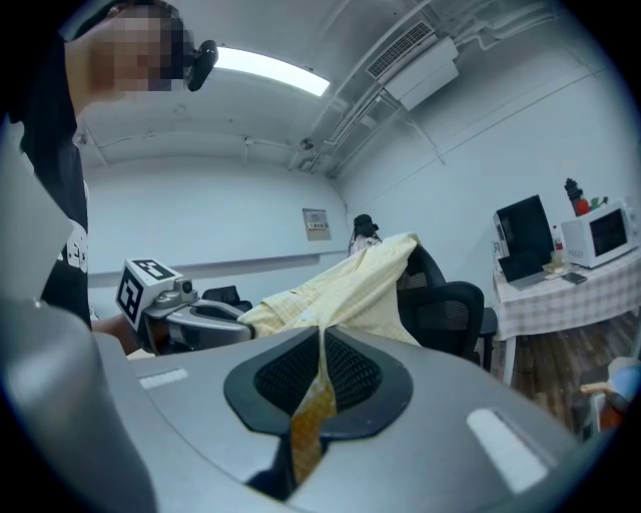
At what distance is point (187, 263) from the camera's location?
1427 mm

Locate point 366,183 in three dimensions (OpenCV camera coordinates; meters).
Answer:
(0.735, -1.186, 2.407)

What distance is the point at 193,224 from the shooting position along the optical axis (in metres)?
1.533

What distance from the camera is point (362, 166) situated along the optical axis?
2.406 metres

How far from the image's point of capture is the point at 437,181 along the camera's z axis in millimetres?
1491

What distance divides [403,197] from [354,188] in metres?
1.003

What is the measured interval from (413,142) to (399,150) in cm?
23.9

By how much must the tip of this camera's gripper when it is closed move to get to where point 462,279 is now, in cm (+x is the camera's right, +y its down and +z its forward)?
(160.6, 24.8, 125.4)

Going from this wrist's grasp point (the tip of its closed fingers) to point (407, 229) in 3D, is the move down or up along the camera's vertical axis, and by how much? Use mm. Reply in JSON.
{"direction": "up", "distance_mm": 372}

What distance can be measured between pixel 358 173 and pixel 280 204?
148.0 cm

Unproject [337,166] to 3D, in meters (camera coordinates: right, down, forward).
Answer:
(0.269, -1.679, 2.702)

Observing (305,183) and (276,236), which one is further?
(305,183)

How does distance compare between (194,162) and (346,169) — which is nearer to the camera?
(194,162)

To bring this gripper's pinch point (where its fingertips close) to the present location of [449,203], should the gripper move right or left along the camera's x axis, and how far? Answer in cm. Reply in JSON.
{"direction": "right", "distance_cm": 148.1}

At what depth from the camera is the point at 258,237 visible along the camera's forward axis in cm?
195.1

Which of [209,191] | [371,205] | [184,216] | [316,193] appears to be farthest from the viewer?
[316,193]

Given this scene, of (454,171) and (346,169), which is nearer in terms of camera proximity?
(454,171)

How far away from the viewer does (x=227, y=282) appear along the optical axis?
1.690 metres

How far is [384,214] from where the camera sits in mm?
2211

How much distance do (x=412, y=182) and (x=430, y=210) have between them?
46.4 centimetres

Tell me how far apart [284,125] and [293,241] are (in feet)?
5.803

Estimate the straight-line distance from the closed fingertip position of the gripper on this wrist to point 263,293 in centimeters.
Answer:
200.3

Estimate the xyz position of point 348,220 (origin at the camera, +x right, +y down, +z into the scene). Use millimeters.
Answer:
(479, -618, 2851)

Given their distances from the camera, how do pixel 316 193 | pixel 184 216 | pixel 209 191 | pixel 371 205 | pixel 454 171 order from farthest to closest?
pixel 316 193 > pixel 371 205 > pixel 209 191 > pixel 184 216 > pixel 454 171

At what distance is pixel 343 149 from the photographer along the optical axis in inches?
96.86

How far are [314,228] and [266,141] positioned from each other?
1513 millimetres

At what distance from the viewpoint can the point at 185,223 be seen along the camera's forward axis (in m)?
1.482
